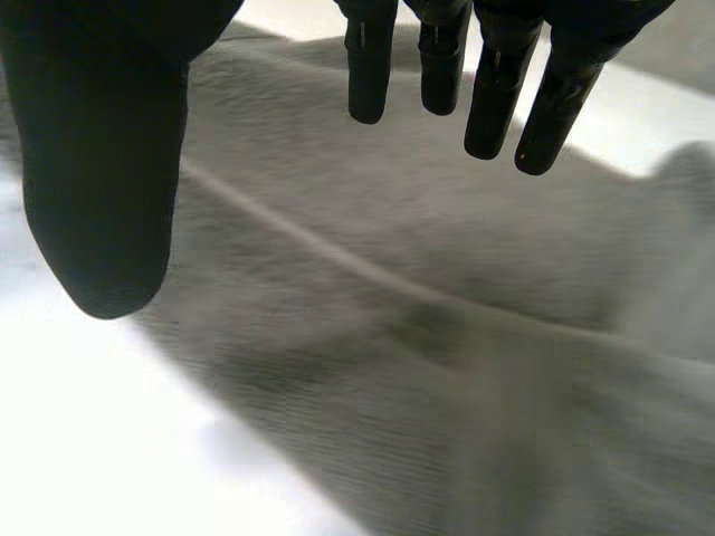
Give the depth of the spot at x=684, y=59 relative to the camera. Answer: From the lens, the spot at x=684, y=59 is about 20.6 in away.
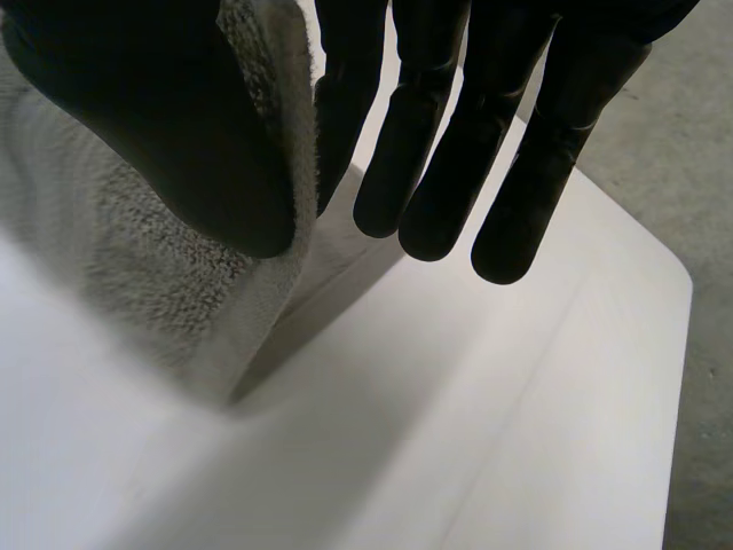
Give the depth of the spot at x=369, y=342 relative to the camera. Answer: From the lens, the spot at x=369, y=342 is about 11.7 in away.
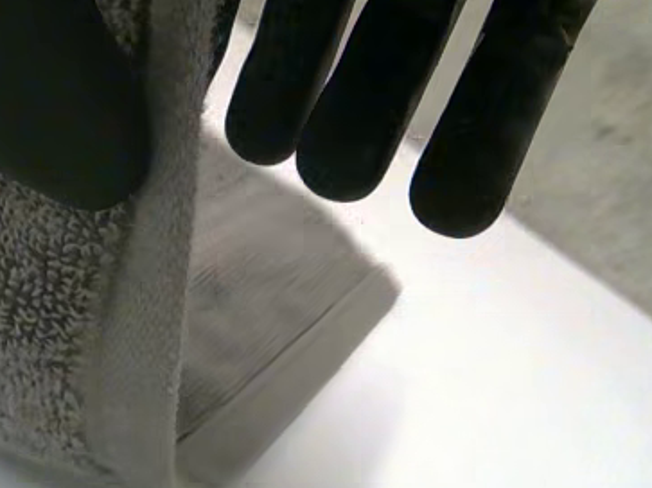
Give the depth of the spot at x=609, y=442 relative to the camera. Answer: From the lens, the spot at x=609, y=442 is about 15.6 in away.
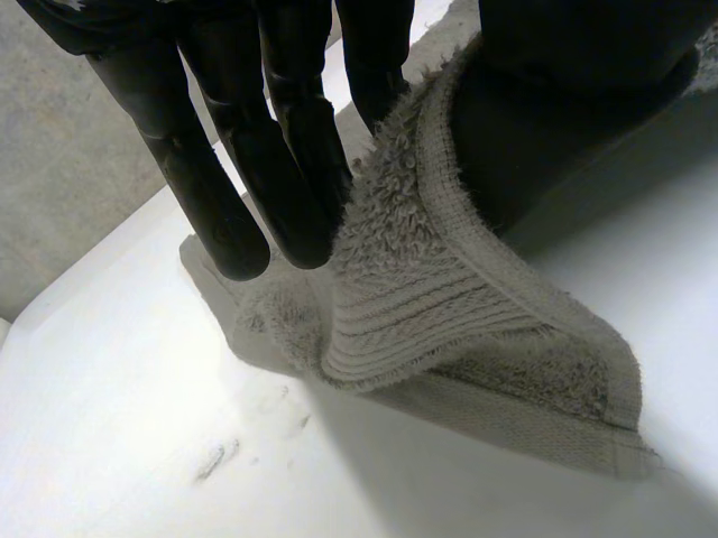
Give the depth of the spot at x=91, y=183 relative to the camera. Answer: From the lens, the spot at x=91, y=183 is about 25.0 in away.
